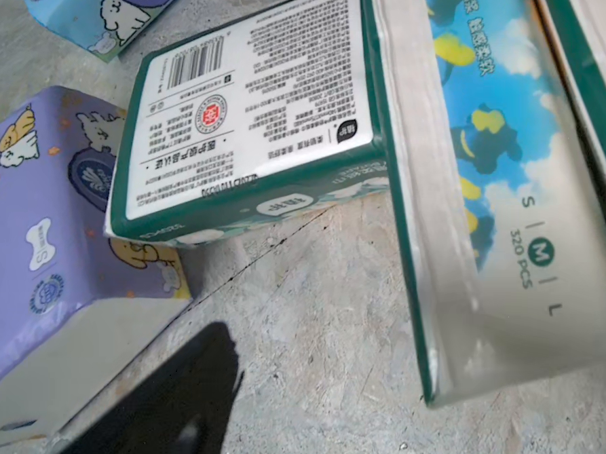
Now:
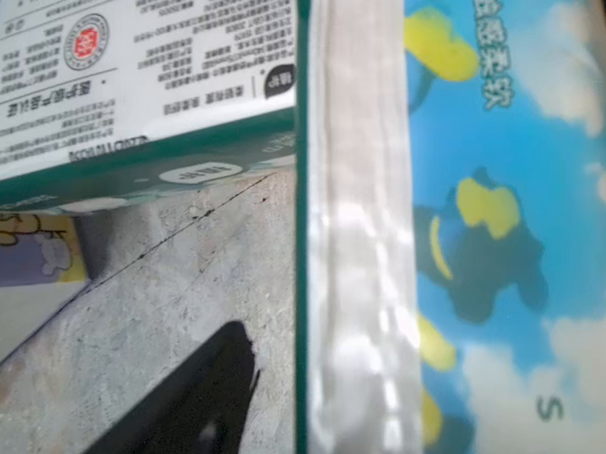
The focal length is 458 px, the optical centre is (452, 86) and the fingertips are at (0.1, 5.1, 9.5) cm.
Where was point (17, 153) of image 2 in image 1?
[164, 193]
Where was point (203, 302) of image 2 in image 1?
[281, 309]
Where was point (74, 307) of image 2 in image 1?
[179, 323]
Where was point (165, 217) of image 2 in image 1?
[249, 247]
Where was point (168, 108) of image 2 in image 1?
[271, 154]
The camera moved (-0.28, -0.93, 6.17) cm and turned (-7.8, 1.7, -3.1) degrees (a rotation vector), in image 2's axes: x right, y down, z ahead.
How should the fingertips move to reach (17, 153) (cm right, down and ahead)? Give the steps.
Same point in image 1: (164, 193)
Lens distortion: small
Without the rotation = (164, 193) rotated by (7.8, -1.7, 3.1) degrees = (147, 114)
Parallax in x = 147 − 17 = 130 px
Pixels from centre = 147 − 452 = -305 px
Depth = (focal length × move right − pixels from centre × move ahead) / parallax = (458 × (-0.28) − (-305) × 6.17) / 130 = (-128.24 − (-1881.85)) / 130 = 1753.61 / 130 = 13.5 cm
Right of the camera = (x − centre x) × depth / focal length = (17 − 452) × 13.5 / 458 = -12.8 cm
Down from the camera = (y − centre y) × depth / focal length = (153 − 86) × 13.5 / 458 = 2.0 cm
Offset = (right, down, depth) − fingertips = (-12.8, 2.0, 13.5) − (0.1, 5.1, 9.5) = (-12.9, -3.1, 4.0) cm
Would the fingertips close on that exact spot? no
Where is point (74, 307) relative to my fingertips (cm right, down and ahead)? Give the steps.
Same point in image 1: (179, 323)
Lens distortion: small
Without the rotation = (179, 323) rotated by (7.8, -1.7, 3.1) degrees = (166, 238)
Parallax in x = 166 − 74 = 92 px
Pixels from centre = 166 − 452 = -286 px
Depth = (focal length × move right − pixels from centre × move ahead) / parallax = (458 × (-0.28) − (-286) × 6.17) / 92 = (-128.24 − (-1764.62)) / 92 = 1636.38 / 92 = 17.8 cm
Right of the camera ≈ -14.8 cm
Down from the camera ≈ 8.0 cm
Offset = (right, down, depth) − fingertips = (-14.8, 8.0, 17.8) − (0.1, 5.1, 9.5) = (-14.9, 2.9, 8.3) cm
Would the fingertips close on that exact spot? no
